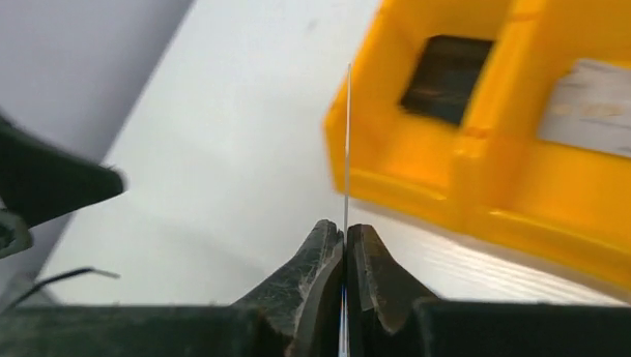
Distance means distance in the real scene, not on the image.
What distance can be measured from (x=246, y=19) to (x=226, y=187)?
249 mm

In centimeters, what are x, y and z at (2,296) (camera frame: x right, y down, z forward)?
(-43.9, 16.7, 66.1)

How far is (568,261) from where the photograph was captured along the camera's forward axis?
25.8 centimetres

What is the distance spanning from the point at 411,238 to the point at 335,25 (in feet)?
0.89

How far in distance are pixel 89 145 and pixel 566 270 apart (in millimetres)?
657

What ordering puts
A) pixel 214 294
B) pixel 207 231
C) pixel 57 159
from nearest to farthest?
pixel 57 159 → pixel 214 294 → pixel 207 231

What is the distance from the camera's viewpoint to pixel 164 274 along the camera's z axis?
502 millimetres

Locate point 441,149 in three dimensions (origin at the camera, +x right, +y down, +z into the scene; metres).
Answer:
(0.106, -0.024, 0.365)

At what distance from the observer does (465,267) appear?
1.053 ft

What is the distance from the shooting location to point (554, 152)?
31.2 cm

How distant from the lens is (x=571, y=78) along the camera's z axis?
1.052 feet

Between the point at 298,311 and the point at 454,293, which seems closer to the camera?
the point at 298,311

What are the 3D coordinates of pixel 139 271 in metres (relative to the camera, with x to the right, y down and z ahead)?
(-0.200, 0.107, 0.528)

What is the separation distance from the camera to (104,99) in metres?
0.69

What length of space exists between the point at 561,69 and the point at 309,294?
0.32m

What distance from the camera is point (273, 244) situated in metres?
0.43

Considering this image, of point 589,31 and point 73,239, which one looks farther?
point 73,239

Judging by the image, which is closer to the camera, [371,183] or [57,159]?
[57,159]

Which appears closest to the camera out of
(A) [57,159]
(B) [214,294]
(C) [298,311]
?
(C) [298,311]

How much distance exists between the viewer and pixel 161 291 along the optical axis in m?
0.50

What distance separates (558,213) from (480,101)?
0.10 metres

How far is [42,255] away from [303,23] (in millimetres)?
506

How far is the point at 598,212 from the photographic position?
0.28 meters
